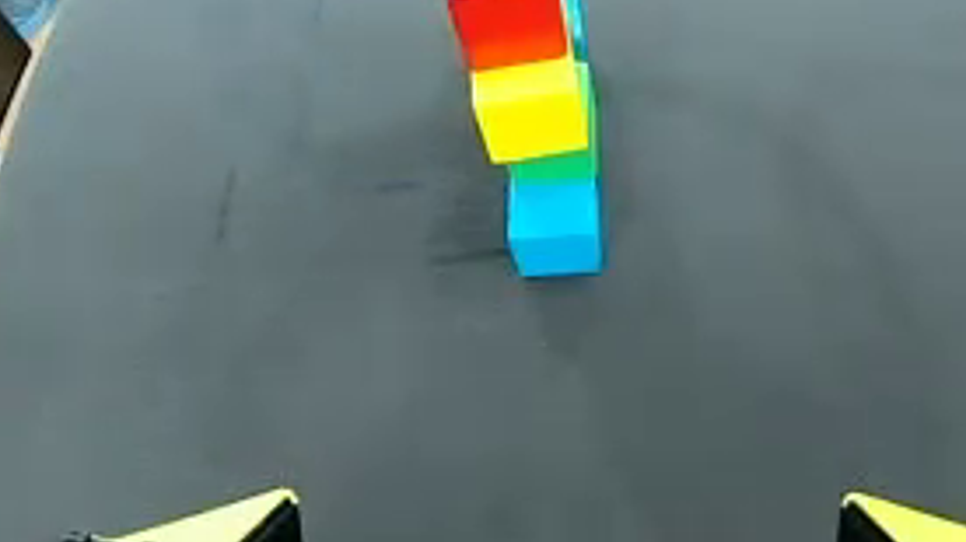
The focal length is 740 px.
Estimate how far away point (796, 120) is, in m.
0.300
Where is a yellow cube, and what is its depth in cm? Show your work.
Location: (526, 106)
Opposite edges: (479, 119), (586, 101)
Span in the image = √((586 - 479)² + (119 - 101)²) = 109 px
Actual span ≈ 3.1 cm
Depth = focal length × actual span / span in the image = 740 × 3.1 / 109 = 21.0 cm
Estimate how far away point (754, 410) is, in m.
0.245
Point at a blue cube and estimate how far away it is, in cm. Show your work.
Location: (551, 211)
Opposite edges: (554, 180), (554, 274)
Span in the image = 274 - 180 = 94 px
Actual span ≈ 3.4 cm
Depth = focal length × actual span / span in the image = 740 × 3.4 / 94 = 26.8 cm
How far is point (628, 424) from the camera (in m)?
0.248
